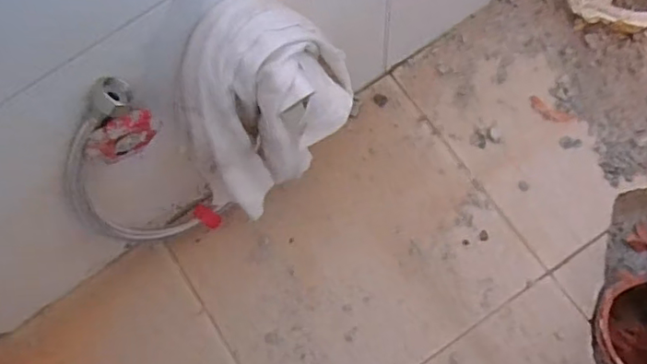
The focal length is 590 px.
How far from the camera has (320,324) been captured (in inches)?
22.18

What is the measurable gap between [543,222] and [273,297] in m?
0.282

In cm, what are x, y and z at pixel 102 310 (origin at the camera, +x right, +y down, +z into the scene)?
(-22.2, 12.9, 58.9)

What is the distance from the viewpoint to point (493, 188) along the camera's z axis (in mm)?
604

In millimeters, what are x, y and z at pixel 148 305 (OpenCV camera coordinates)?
(-174, 123, 583)

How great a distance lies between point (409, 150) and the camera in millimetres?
621

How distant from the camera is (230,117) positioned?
15.91 inches

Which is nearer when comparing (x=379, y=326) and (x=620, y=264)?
(x=379, y=326)

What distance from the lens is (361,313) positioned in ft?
1.851

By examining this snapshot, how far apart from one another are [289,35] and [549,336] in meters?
0.377

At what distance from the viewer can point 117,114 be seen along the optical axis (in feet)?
1.256

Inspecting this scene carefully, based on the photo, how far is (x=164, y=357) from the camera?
564 mm

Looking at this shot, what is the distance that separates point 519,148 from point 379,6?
21.8 centimetres

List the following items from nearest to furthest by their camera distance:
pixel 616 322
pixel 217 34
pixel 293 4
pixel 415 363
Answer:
pixel 217 34, pixel 293 4, pixel 415 363, pixel 616 322

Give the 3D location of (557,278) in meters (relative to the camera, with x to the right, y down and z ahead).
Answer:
(0.230, 0.095, 0.571)

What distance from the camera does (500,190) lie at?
603 mm

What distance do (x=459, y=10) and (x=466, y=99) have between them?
10.6 centimetres

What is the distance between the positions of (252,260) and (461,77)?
0.301 m

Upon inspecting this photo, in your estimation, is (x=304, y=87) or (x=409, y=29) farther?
(x=409, y=29)

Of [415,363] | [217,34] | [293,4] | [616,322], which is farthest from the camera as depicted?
[616,322]

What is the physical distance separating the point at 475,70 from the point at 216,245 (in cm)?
33.8

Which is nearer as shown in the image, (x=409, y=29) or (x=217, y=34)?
(x=217, y=34)

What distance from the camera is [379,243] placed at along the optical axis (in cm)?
58.7
